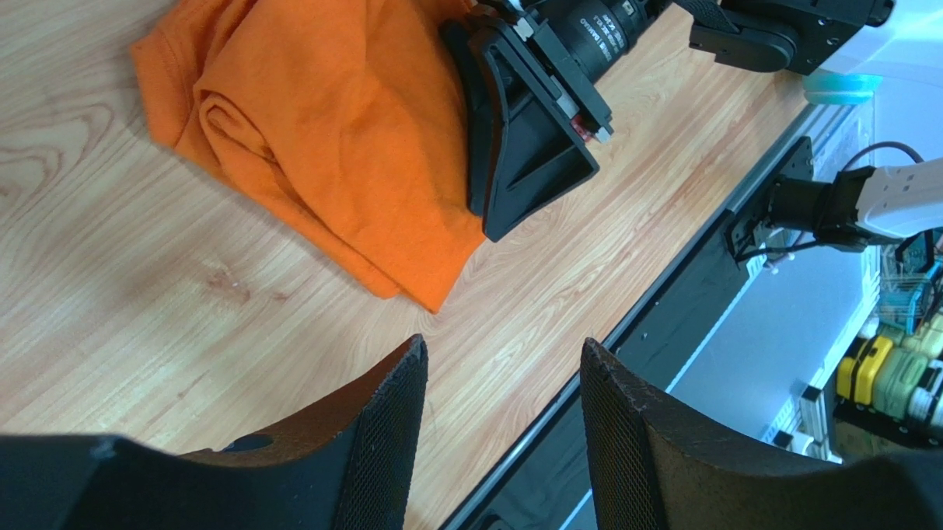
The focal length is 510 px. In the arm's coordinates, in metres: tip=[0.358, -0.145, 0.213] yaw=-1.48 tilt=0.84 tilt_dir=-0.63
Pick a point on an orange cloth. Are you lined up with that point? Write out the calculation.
Orange cloth: at (302, 94)
Where the gripper would land if lowered vertically: (311, 243)
Gap right in the picture ≈ 0.000 m
Gap up in the picture ≈ 0.081 m
Picture right, in the arm's axes = (cos(yaw), sin(yaw)) = (cos(-1.48), sin(-1.48)) = (0.091, -0.996)
Picture up, in the arm's axes = (-sin(yaw), cos(yaw)) = (0.996, 0.091)
Move = gap right · picture right + gap up · picture up = 0.000 · (0.091, -0.996) + 0.081 · (0.996, 0.091) = (0.081, 0.007) m
Target = tip + move = (0.358, -0.145) + (0.081, 0.007) = (0.439, -0.138) m
Length of the move = √(0.081² + 0.007²) = 0.081 m
Lined up (within 0.02 m)? 0.081 ≥ 0.02, so no
